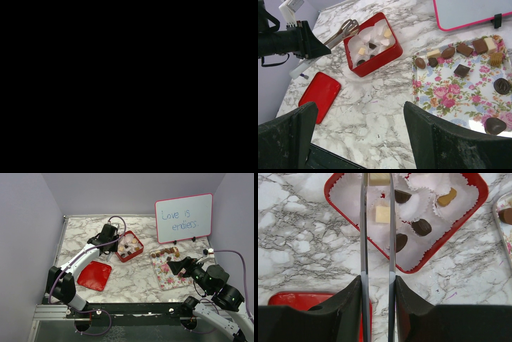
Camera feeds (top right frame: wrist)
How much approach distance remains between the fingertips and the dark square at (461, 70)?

7.3 in.

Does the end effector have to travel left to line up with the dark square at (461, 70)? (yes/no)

No.

